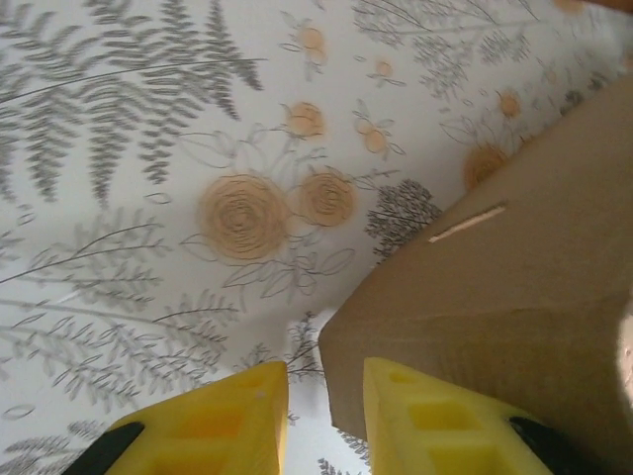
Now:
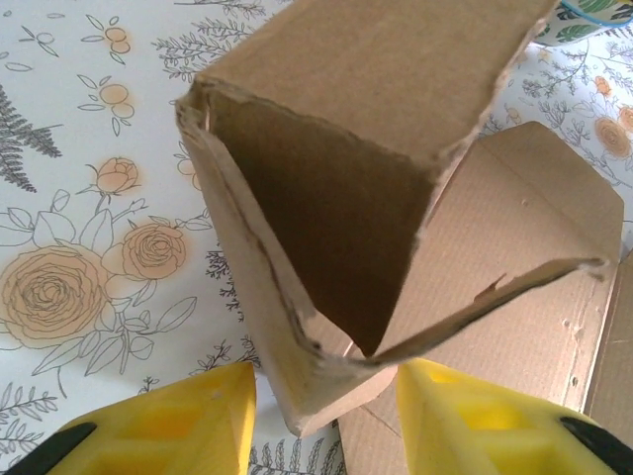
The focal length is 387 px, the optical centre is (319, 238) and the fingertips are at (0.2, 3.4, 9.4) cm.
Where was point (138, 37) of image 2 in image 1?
out of view
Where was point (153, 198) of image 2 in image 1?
[331, 149]
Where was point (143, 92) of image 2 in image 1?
[335, 42]
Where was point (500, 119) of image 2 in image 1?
out of view
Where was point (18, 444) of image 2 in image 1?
[208, 341]
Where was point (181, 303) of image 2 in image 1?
[341, 252]
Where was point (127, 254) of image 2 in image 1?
[304, 197]
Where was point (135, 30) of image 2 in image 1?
out of view
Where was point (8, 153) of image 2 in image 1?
[219, 78]
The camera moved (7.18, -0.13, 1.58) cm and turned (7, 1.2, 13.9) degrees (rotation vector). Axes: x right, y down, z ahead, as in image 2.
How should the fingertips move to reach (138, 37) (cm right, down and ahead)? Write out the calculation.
In image 1: out of view, so can't triangulate
Depth: about 20.4 cm
Right of the camera: about -9.7 cm
Down from the camera: about -10.7 cm
From the fingertips = (right, down, depth) - fingertips = (-9.7, -10.7, 20.4) - (0.2, 3.4, 9.4) = (-9.9, -14.1, 11.0) cm
Would closing now pinch that exact spot? no
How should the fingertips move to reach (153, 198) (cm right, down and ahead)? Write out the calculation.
In image 1: (331, 149)
Lens distortion: small
With the camera's turn undone = (331, 149) rotated by (-7, -1.2, -13.9) degrees = (307, 198)
Shift in x = 307 - 153 = 154 px
Pixels from centre = 307 - 319 = -12 px
Depth = (focal length * move right - pixels from centre * move ahead) / shift = (387 * 7.18 - (-12) * 1.58) / 154 = (2778.66 - (-18.96)) / 154 = 2797.62 / 154 = 18.2 cm
Right of the camera = (x - centre x) * depth / focal length = (153 - 319) * 18.2 / 387 = -7.8 cm
Down from the camera = (y - centre y) * depth / focal length = (198 - 238) * 18.2 / 387 = -1.9 cm
From the fingertips = (right, down, depth) - fingertips = (-7.8, -1.9, 18.2) - (0.2, 3.4, 9.4) = (-8.0, -5.3, 8.8) cm
Would closing now pinch that exact spot? no
